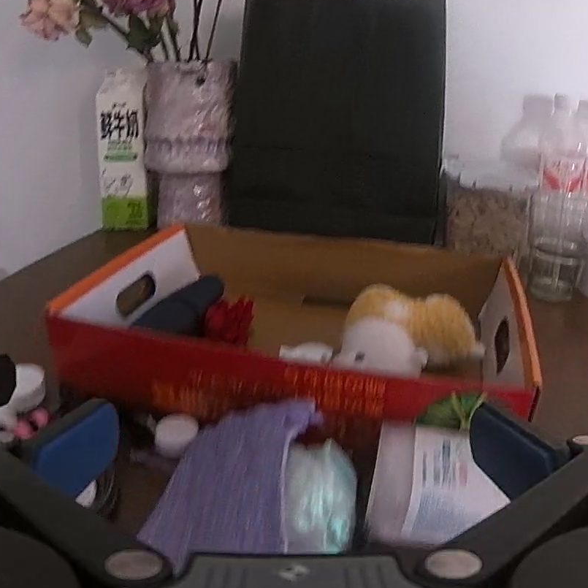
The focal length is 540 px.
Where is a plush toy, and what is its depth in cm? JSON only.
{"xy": [438, 324], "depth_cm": 40.7}
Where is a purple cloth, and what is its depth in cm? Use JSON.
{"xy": [219, 502], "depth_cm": 25.2}
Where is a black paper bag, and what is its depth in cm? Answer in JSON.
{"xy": [340, 80], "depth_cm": 61.3}
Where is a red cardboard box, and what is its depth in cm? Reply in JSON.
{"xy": [300, 281], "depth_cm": 54.5}
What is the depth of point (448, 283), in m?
0.504
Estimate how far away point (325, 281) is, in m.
0.538
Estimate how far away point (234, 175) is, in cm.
69.6
